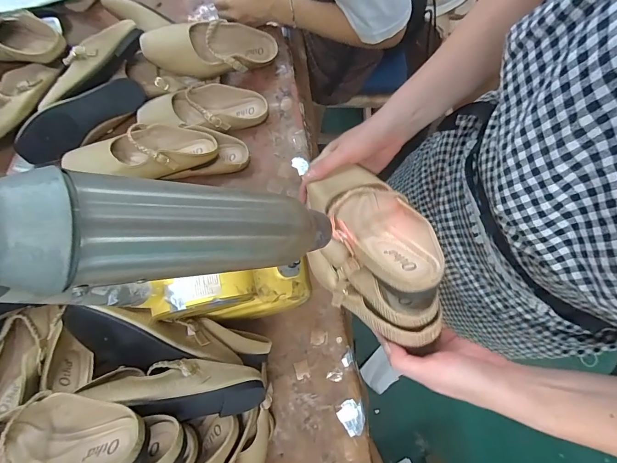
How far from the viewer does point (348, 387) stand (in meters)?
0.55

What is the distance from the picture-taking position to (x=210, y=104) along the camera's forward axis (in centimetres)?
63.3

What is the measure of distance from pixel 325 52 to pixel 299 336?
588 mm

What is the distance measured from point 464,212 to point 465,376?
0.20 m

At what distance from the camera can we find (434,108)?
1.345 feet

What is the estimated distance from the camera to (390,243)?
36.3 centimetres

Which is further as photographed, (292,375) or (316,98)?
(316,98)

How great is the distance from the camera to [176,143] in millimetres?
599

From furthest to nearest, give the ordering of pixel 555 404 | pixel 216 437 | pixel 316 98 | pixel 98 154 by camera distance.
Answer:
pixel 316 98
pixel 98 154
pixel 216 437
pixel 555 404

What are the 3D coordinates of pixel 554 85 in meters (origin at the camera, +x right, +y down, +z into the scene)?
(0.153, -0.091, 0.216)

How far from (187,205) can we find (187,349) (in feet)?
0.94

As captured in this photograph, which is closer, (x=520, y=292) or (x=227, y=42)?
(x=520, y=292)

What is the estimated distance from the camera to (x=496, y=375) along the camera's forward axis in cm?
30.0

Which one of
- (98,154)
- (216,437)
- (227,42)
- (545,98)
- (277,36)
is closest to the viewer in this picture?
(545,98)

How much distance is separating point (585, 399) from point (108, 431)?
17.07 inches

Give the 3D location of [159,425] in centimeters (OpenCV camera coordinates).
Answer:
(-16.1, 21.0, 37.7)

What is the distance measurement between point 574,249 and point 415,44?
830 mm

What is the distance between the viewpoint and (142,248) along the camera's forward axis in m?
0.17

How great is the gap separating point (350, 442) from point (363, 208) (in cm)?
36.5

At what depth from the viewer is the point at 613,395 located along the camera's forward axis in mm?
277

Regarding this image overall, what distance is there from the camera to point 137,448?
12.56 inches

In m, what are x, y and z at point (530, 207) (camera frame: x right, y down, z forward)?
(0.164, -0.017, 0.257)

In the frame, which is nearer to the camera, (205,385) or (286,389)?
(205,385)
